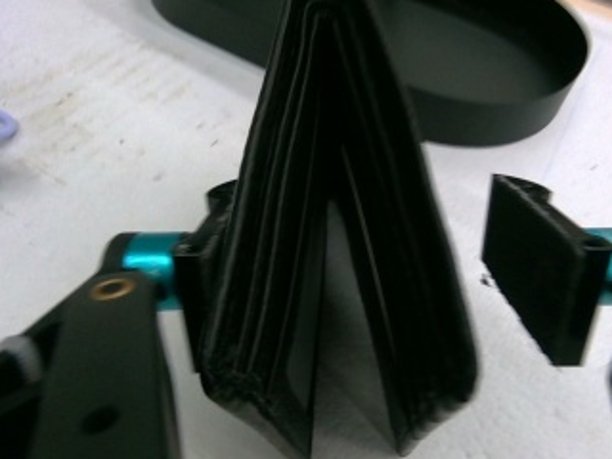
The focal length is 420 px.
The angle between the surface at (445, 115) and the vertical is 4°.
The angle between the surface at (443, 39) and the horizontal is 1°.
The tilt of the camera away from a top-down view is 35°.
